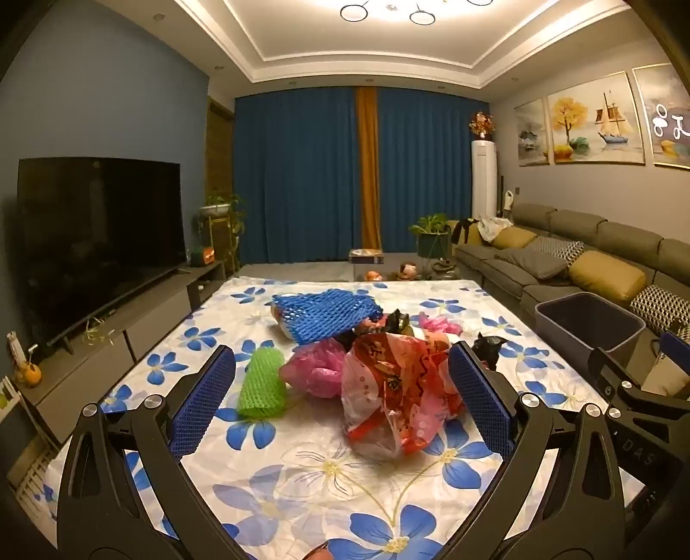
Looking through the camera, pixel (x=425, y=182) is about 3.27m away.
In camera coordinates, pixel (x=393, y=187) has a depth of 3.30m.
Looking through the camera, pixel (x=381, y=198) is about 3.35m away.
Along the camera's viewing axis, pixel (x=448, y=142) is 3.08m out.
